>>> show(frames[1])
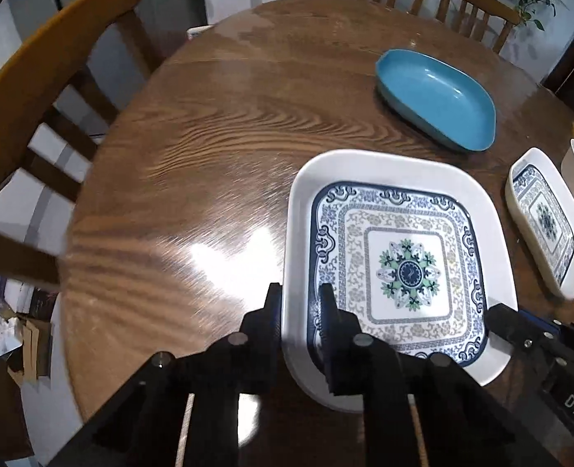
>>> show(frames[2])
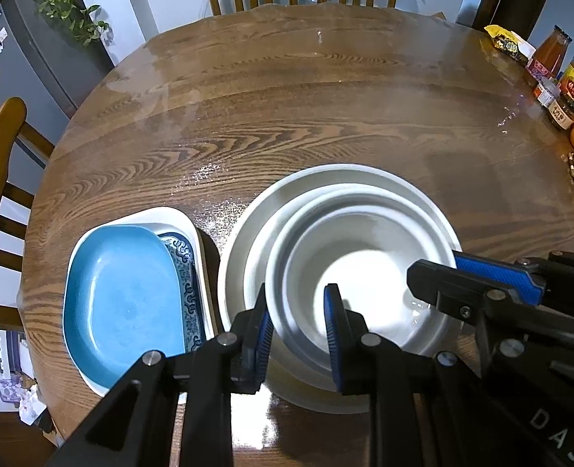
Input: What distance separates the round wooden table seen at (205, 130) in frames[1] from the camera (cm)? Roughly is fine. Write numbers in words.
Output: Eighteen centimetres.
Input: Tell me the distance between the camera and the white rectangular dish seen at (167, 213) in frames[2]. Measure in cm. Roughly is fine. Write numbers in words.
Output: Seventeen centimetres.
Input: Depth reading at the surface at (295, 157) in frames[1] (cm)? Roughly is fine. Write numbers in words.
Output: Seventeen centimetres.
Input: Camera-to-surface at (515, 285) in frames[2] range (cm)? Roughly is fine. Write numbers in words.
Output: Seven centimetres.
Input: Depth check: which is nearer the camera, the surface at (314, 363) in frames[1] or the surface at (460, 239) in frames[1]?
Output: The surface at (314, 363) in frames[1].
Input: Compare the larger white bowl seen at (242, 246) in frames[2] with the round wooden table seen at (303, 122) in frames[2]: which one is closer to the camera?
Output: The larger white bowl.
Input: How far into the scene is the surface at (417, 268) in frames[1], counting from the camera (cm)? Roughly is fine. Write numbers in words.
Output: Fourteen centimetres.
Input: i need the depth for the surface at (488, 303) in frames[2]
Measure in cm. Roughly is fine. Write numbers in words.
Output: Six centimetres.
